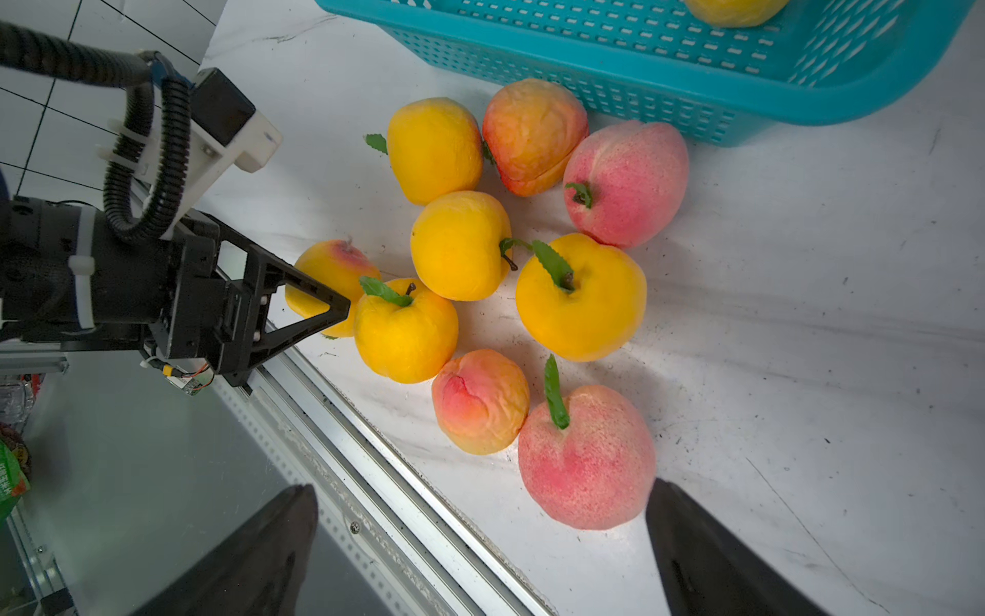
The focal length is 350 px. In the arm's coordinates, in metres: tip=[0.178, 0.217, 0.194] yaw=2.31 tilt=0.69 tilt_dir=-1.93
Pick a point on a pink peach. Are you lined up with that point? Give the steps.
Pink peach: at (586, 458)
Where the gripper would land, going straight down: (553, 426)
Error right in the image ≈ 0.020 m
Error up in the image ≈ -0.012 m
Image right, in the arm's axes = (cos(yaw), sin(yaw)) = (cos(2.31), sin(2.31)) = (-0.674, 0.739)
Image up, in the arm's axes = (-sin(yaw), cos(yaw)) = (-0.739, -0.674)
Move = error right × image right + error up × image up = 0.020 × (-0.674, 0.739) + (-0.012) × (-0.739, -0.674) = (-0.005, 0.023) m
Goal = tip + move = (0.178, 0.217) + (-0.005, 0.023) = (0.173, 0.240) m
Length of the move = √((-0.005)² + 0.023²) = 0.024 m
Lined up (within 0.02 m)? 0.024 ≥ 0.02, so no
